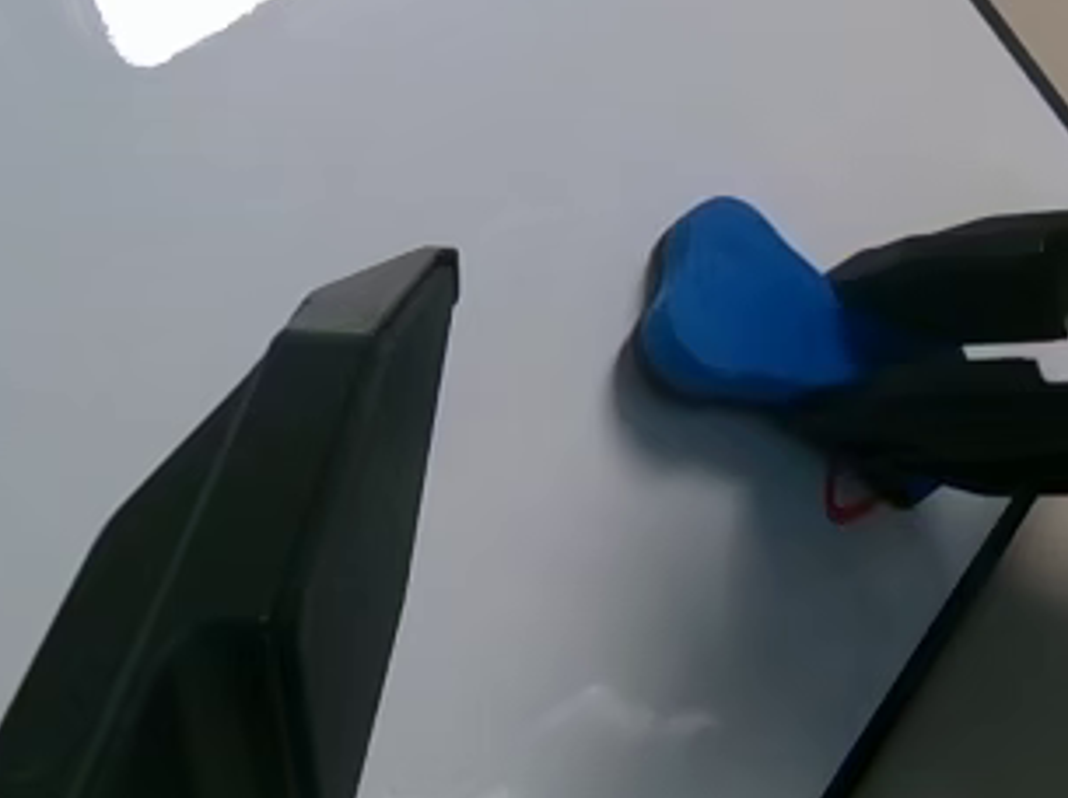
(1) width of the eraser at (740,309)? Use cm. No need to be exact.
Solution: About 4 cm.
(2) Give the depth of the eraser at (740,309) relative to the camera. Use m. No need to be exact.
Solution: The depth is 0.29 m.
